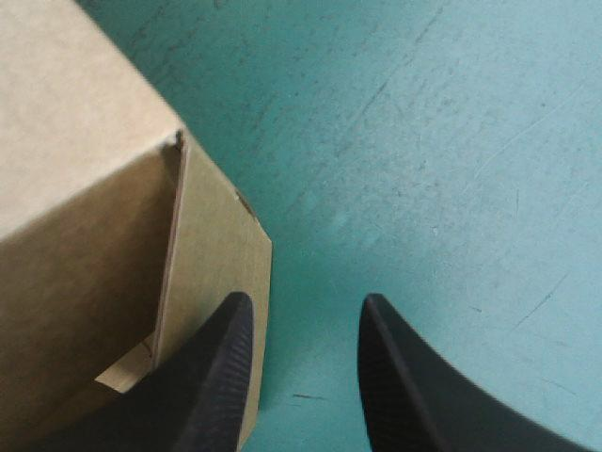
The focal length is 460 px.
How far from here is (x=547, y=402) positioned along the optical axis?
0.815ft

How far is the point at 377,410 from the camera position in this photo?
0.098m

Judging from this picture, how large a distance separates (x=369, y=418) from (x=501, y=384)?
18.0 cm

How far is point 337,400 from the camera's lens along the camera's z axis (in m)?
0.263

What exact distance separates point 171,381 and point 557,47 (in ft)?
0.904

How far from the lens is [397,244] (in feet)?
0.873

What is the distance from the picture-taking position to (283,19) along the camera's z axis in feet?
0.946

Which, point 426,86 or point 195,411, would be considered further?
point 426,86

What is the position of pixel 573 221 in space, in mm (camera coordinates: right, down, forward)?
(148, 10, 254)

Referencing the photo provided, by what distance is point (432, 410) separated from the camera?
0.071 m

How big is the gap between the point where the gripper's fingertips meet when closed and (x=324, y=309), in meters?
0.150

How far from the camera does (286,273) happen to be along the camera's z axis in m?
0.274

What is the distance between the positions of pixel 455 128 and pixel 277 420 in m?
0.196

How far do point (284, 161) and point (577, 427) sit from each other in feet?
0.700

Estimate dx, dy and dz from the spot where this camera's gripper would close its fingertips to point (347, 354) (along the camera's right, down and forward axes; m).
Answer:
(0.026, 0.053, 0.142)

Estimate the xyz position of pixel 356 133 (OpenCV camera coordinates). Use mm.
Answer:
(34, -42, 275)

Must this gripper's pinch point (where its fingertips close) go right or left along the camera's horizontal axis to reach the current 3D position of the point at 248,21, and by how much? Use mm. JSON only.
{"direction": "left", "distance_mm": 33}

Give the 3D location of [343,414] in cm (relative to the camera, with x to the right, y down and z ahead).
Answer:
(2.5, 11.8, 26.2)

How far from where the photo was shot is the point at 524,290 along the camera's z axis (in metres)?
0.255

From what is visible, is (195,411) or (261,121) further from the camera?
(261,121)

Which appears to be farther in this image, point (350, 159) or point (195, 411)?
point (350, 159)

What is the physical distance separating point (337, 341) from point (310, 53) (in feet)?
0.564

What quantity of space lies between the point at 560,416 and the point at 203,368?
0.240 metres

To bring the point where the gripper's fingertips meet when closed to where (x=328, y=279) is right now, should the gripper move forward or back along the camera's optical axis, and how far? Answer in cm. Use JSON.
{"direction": "forward", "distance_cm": 14.8}

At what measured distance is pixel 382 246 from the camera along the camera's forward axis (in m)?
0.267
